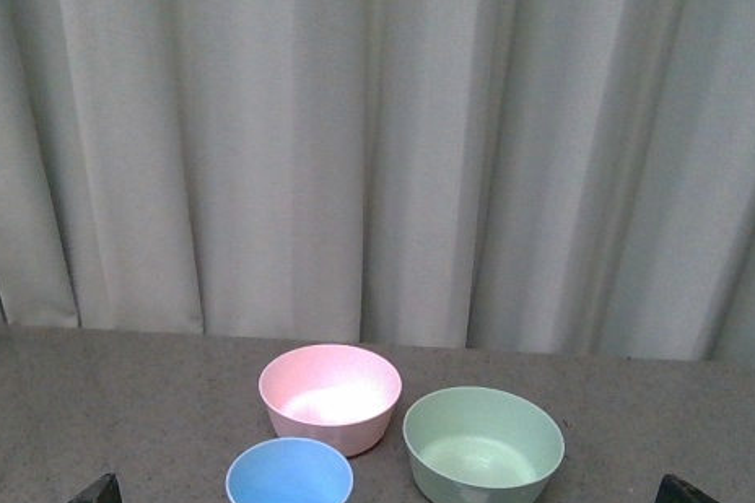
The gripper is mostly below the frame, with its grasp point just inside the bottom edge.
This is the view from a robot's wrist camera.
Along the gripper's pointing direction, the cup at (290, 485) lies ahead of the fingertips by 25.5 cm.
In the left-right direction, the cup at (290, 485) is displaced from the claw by 3.0 cm to the left.
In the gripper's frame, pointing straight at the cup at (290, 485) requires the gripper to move down.
